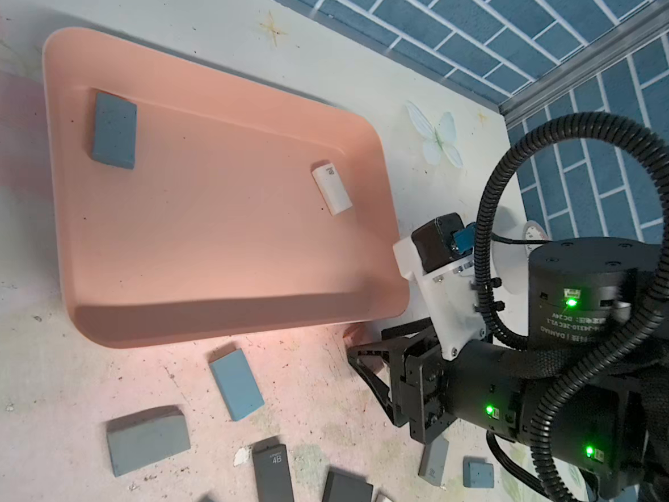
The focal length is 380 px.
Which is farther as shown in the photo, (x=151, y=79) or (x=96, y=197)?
(x=151, y=79)

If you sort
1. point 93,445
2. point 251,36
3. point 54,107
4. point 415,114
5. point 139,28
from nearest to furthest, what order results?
1. point 93,445
2. point 54,107
3. point 139,28
4. point 251,36
5. point 415,114

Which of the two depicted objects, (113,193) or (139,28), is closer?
(113,193)

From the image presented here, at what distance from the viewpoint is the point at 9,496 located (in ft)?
0.629

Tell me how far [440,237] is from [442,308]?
0.144 feet

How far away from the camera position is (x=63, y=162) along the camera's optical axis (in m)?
0.257

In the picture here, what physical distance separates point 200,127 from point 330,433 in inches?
10.30

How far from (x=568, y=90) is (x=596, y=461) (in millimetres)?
654

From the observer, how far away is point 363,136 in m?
0.408

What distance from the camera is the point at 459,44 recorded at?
0.578 m

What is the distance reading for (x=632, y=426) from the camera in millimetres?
169

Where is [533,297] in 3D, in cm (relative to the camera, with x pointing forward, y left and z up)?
(18.3, -9.7, -2.2)

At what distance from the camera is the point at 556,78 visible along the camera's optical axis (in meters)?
0.663

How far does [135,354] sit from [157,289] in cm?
4.3

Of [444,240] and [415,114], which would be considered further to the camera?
[415,114]

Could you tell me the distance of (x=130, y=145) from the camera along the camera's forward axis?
0.911ft

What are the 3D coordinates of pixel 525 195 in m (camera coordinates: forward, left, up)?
(0.711, -0.353, 0.091)

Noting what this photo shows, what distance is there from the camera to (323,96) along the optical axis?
0.425 meters

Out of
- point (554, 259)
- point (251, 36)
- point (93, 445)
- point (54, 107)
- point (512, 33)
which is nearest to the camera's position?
point (554, 259)

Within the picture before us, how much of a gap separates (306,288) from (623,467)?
0.805ft

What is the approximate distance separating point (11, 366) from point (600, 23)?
2.543 ft

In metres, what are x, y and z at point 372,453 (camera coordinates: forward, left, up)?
(0.334, -0.035, -0.176)

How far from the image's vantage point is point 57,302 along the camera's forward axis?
0.231 meters
